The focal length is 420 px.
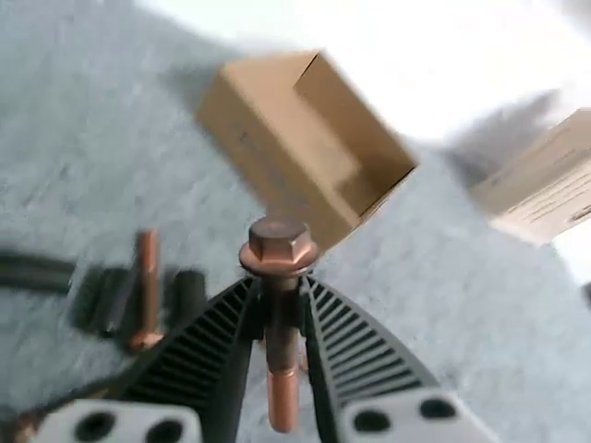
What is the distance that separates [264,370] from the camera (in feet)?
0.825

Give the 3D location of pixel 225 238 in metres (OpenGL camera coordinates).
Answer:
(-0.049, -0.012, -0.289)

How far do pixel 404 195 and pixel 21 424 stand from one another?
1.308ft

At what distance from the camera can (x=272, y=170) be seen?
311mm

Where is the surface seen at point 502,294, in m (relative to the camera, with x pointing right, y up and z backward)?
(0.236, -0.084, -0.477)

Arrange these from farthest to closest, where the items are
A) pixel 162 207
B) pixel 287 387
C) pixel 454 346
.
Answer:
pixel 454 346 > pixel 162 207 > pixel 287 387

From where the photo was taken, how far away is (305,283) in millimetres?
120

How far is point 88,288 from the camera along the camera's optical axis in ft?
0.720

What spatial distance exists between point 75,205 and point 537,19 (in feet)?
1.595

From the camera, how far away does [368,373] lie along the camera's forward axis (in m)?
0.085

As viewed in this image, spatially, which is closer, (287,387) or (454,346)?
(287,387)

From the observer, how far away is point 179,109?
0.332 meters

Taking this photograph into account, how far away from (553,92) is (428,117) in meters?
0.165

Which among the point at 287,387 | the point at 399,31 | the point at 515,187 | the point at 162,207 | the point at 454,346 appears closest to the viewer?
the point at 287,387

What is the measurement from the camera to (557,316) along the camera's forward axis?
0.527m

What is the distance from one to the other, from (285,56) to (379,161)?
139 millimetres

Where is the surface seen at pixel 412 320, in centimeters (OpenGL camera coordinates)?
(10.0, -8.5, -35.7)

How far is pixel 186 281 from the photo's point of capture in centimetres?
24.0

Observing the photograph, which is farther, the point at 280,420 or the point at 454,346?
the point at 454,346

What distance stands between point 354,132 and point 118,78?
0.226 m

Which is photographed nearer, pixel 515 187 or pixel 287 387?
pixel 287 387

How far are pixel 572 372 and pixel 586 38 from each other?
38.3 centimetres

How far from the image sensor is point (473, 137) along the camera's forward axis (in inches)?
23.15
